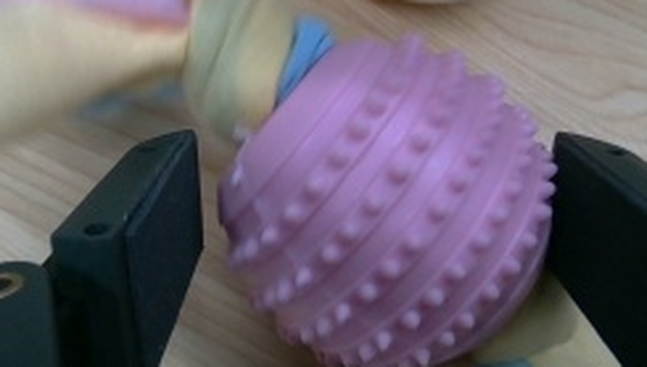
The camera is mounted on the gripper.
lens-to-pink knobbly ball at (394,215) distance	8 centimeters
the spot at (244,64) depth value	9 centimeters
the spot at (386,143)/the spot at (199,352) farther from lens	the spot at (199,352)
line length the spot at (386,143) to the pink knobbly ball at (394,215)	1 centimeter
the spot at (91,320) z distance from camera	7 centimeters
